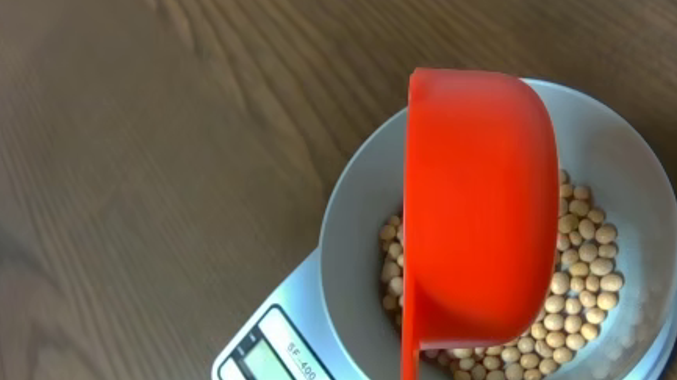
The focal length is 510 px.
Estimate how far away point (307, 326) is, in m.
0.25
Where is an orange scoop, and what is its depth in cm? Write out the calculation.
Pixel: (482, 183)
Endpoints: (406, 256), (553, 258)
Apparent size = √((553 − 406)² + (258 − 256)²) = 147 px
Physical size ≈ 2.9 cm
Depth = focal length × physical size / apparent size = 510 × 2.9 / 147 = 10.1 cm
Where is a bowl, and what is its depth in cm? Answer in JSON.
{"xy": [610, 163], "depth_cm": 17.4}
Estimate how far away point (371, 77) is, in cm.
29.8
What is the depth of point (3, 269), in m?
0.37
